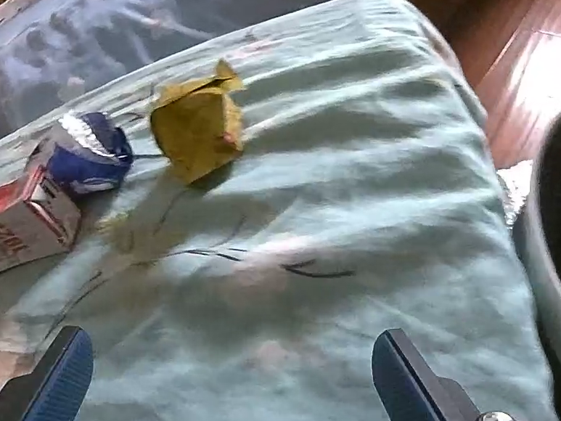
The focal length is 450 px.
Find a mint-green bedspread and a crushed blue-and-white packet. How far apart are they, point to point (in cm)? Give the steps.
Mint-green bedspread: pixel (292, 369), depth ≈ 14.8 cm
Crushed blue-and-white packet: pixel (93, 152), depth ≈ 26.0 cm
Gap across the image ≈ 13.8 cm
Depth gap = 26.0 - 14.8 = 11.2 cm
Distance = √(gap across the image² + depth gap²) = √(13.8² + 11.2²) = 17.8 cm
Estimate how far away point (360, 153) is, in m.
0.20
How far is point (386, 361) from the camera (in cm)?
10.4
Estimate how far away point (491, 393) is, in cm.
10.9
